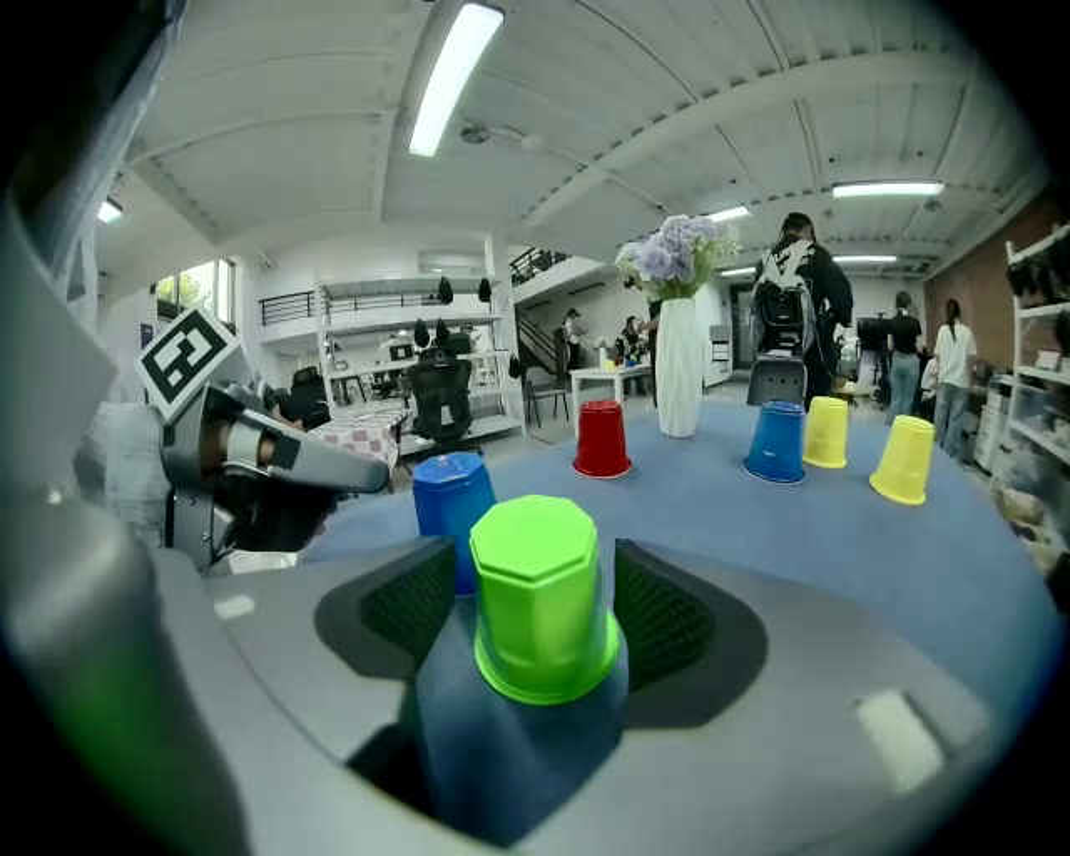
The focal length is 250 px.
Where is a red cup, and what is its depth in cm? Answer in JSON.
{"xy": [599, 450], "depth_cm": 27.8}
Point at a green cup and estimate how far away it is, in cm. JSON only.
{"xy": [547, 637], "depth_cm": 6.9}
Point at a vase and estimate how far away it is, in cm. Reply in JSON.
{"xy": [677, 366], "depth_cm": 33.8}
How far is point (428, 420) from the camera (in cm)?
200.7
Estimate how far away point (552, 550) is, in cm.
7.3
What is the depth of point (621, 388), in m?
2.10
